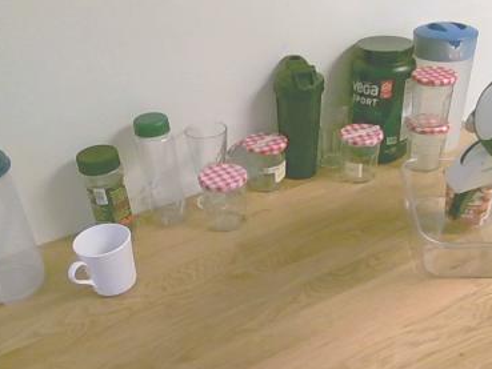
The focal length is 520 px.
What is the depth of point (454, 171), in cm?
72.9
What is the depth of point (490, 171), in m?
0.732
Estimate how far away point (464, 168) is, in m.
0.712
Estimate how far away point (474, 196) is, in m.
0.796
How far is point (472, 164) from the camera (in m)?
0.700
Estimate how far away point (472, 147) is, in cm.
68.8
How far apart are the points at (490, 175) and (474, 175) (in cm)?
3.8
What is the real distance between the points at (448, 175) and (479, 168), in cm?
4.3
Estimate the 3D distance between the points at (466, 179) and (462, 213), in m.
0.122
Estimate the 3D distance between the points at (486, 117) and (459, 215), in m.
0.280
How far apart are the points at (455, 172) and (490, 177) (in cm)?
6.2
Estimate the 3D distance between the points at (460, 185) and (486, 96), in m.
0.172
